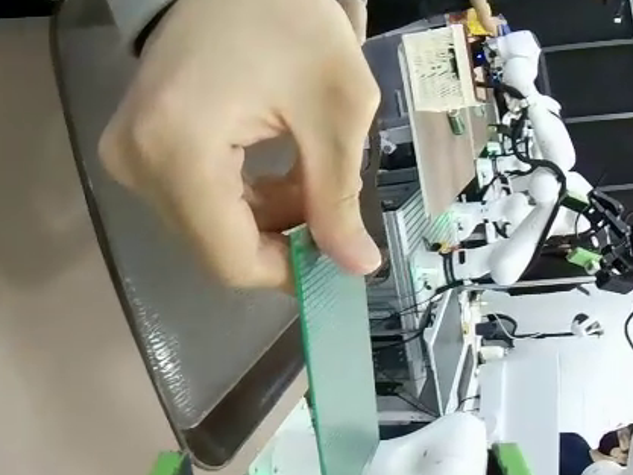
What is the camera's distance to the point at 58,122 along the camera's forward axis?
47.6cm

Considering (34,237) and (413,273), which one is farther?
(413,273)

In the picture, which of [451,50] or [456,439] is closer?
[456,439]

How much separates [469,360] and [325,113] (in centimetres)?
264.6

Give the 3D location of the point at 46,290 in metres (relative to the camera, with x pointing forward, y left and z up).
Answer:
(0.448, 0.242, -0.043)

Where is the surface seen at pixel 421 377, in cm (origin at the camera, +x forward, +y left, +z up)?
(204.1, -40.5, -53.8)

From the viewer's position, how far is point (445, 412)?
2066 millimetres

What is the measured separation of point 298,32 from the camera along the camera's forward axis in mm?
200

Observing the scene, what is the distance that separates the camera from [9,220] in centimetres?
42.0

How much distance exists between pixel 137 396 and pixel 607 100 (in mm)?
5763

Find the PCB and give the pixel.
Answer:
[340, 375]

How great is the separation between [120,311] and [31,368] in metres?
0.123

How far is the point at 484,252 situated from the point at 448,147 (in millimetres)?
462

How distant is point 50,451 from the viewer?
42.1 cm

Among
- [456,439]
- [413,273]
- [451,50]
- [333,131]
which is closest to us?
[333,131]

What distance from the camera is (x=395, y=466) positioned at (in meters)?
0.903

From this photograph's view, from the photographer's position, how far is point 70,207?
48.4cm

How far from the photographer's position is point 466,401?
2468mm
